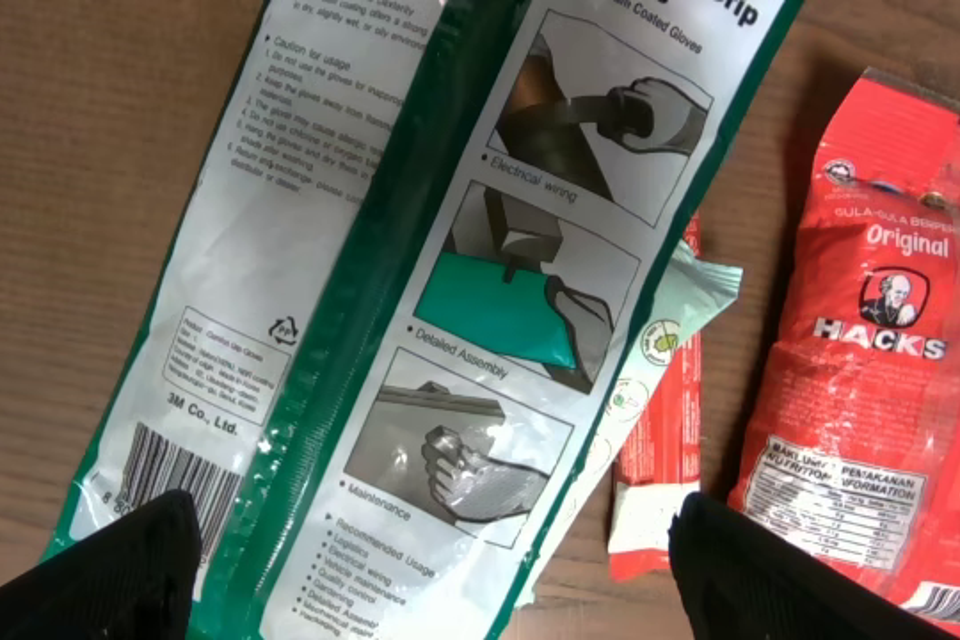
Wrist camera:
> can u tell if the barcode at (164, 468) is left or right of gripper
left
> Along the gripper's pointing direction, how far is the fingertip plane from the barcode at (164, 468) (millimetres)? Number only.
55
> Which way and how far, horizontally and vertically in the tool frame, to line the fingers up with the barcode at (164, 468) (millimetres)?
74 left, 35 down
